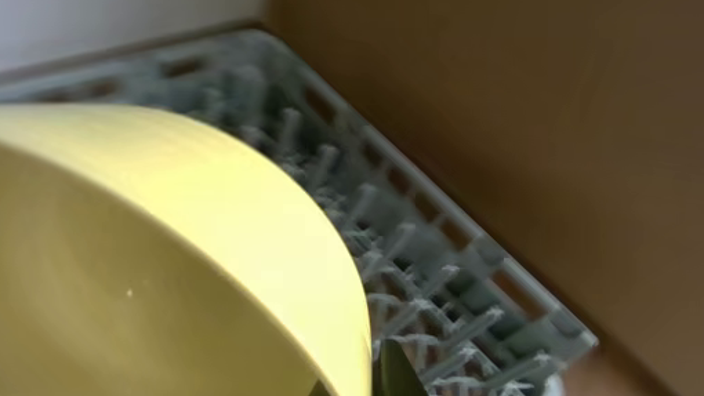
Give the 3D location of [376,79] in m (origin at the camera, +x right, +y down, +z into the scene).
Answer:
(0.033, -0.157, 0.591)

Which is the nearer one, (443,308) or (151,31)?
(443,308)

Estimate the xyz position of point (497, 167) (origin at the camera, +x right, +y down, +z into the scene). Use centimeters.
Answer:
(17.6, -3.7, 53.4)

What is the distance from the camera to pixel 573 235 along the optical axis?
0.510 meters

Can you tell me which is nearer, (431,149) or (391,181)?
(391,181)

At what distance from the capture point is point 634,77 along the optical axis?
1.325 feet

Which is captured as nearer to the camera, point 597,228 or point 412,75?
point 597,228

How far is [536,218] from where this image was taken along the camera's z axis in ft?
1.743

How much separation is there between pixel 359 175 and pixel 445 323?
0.584ft

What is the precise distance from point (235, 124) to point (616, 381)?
52.8 cm

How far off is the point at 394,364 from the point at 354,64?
56.5 centimetres

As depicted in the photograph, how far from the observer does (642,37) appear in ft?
1.267

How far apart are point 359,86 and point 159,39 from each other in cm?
26.2

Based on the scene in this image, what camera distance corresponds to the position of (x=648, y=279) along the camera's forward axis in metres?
0.479

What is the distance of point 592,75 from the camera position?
42.5 cm

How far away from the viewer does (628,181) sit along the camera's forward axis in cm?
44.6

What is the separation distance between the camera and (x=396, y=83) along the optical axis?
57.3cm

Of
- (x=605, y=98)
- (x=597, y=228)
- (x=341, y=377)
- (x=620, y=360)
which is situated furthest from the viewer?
(x=620, y=360)

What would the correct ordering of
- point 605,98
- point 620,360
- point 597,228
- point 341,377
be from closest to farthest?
point 341,377, point 605,98, point 597,228, point 620,360

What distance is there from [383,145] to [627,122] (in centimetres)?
24.1

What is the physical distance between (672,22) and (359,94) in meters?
0.362

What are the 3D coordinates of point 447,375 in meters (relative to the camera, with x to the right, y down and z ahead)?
(0.088, 0.162, 0.405)

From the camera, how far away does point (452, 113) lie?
1.779 feet
